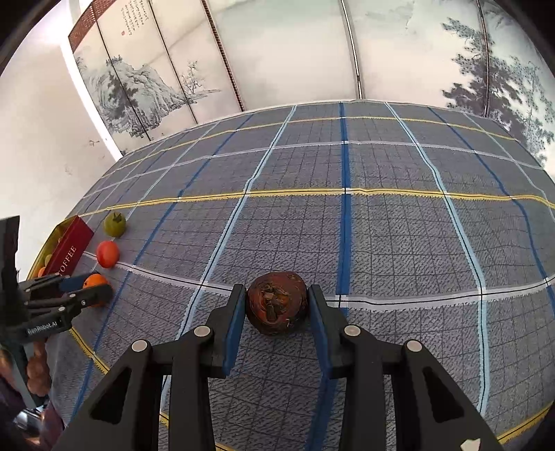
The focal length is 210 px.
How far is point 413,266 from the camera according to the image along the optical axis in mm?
125

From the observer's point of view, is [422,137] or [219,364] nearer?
[219,364]

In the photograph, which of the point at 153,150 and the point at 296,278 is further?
the point at 153,150

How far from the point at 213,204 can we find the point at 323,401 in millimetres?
212

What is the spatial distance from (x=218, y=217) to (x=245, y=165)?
0.099 metres

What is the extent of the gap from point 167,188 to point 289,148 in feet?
0.645

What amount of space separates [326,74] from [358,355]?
0.848 meters

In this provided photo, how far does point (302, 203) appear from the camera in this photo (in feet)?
0.637

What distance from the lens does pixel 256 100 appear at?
0.766 metres

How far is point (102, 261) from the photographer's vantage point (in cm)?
19.5

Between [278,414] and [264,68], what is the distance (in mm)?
931

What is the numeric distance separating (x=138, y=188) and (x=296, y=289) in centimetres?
38.5

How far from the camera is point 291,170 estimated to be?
23.7 cm

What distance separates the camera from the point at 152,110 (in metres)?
1.091

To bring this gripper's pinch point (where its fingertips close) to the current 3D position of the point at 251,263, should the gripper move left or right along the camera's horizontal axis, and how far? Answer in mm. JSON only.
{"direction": "left", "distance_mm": 20}

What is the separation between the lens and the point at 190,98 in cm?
97.2

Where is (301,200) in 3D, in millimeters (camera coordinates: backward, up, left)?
(-197, 34, -24)

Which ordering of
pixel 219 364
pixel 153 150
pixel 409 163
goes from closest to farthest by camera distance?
pixel 219 364 < pixel 409 163 < pixel 153 150

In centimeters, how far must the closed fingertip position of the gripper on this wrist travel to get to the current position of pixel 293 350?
3.6

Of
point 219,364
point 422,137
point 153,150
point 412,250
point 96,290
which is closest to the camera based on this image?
point 219,364

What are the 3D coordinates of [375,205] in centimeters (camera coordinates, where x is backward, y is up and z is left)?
(-17.2, 2.7, -8.7)

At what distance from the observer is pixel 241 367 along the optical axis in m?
0.111

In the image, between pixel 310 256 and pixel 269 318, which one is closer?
pixel 269 318

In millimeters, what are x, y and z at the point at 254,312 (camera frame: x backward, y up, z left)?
(-105, -39, 11)

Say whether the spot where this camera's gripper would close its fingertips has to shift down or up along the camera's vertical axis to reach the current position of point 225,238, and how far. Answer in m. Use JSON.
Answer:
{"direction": "up", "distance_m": 0.035}

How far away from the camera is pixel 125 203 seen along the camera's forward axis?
322 mm

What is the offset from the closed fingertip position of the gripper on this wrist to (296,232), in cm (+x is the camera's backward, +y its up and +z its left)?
(-4.4, 3.9, -1.6)
